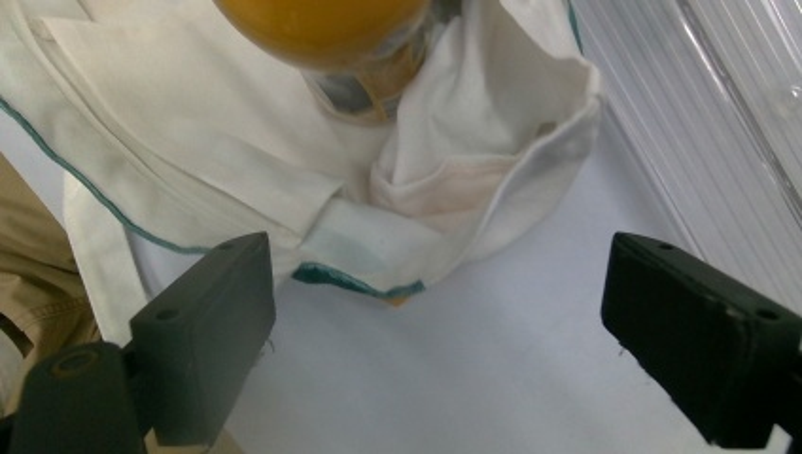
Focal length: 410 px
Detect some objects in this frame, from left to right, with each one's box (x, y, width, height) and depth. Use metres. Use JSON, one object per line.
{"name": "white cloth bag", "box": [0, 0, 602, 297], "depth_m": 0.192}
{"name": "clear plastic container", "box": [573, 0, 229, 310], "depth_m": 0.215}

